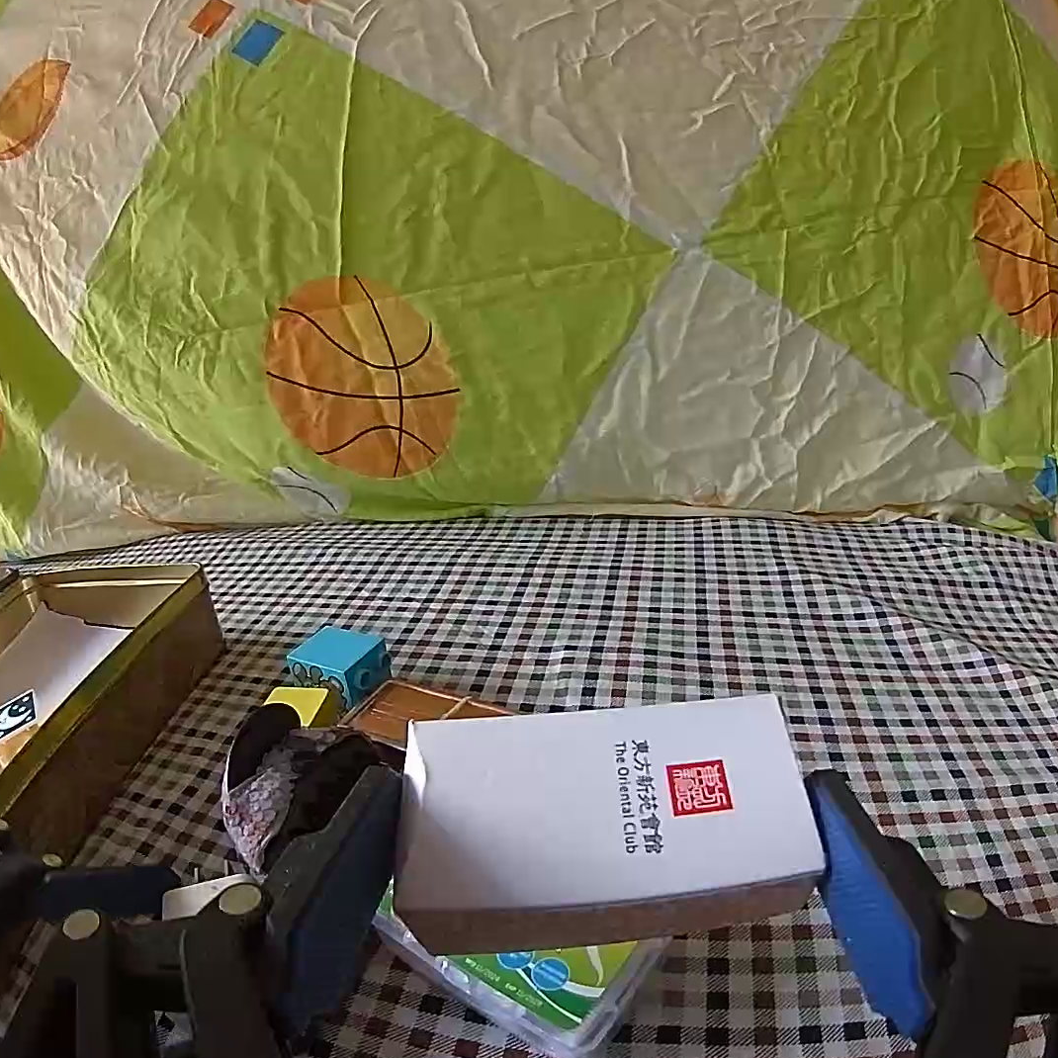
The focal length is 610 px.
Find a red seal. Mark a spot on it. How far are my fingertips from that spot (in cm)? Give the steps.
Where the fingertips would meet: pixel (604, 781), depth ≈ 12.9 cm
Red seal: pixel (701, 788), depth ≈ 10.5 cm
Forward = object depth - fingertip depth = 10.5 - 12.9 = -2.4 cm
Right of the fingertips ≈ 1.7 cm
Down from the fingertips ≈ -0.5 cm
Distance = √(forward² + right² + down²) = √((-2.4)² + 1.7² + (-0.5)²) = 3.0 cm
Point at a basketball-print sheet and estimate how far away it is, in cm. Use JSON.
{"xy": [593, 280], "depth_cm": 36.9}
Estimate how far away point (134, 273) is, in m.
0.327
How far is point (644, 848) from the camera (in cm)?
9.8
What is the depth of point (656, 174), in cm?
33.3
